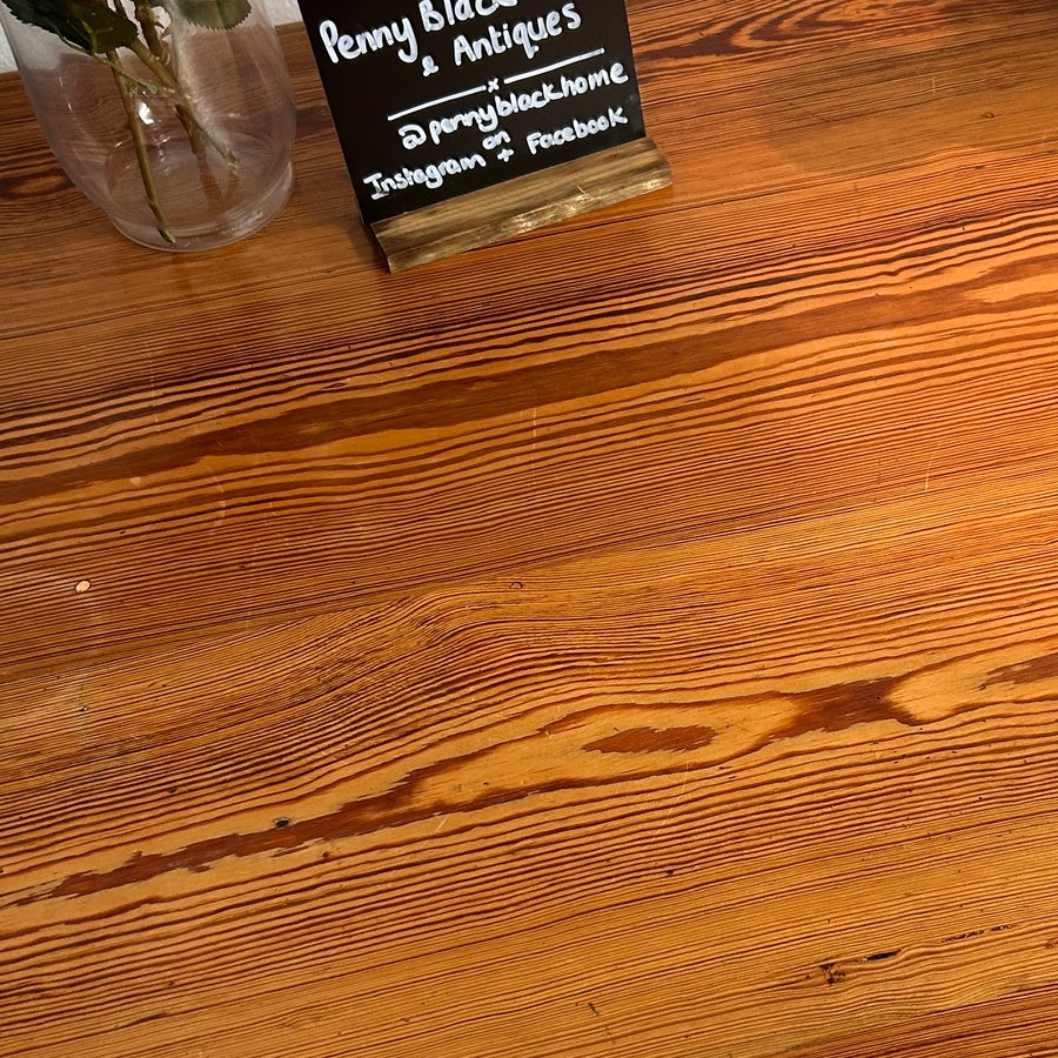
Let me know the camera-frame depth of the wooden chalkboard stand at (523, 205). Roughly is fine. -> Roughly 114 cm from the viewpoint.
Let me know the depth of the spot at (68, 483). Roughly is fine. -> Roughly 106 cm from the viewpoint.
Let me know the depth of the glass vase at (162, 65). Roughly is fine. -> Roughly 106 cm from the viewpoint.
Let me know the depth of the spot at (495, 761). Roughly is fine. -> Roughly 98 cm from the viewpoint.
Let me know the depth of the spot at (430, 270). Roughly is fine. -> Roughly 113 cm from the viewpoint.
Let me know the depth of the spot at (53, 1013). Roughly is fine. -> Roughly 93 cm from the viewpoint.
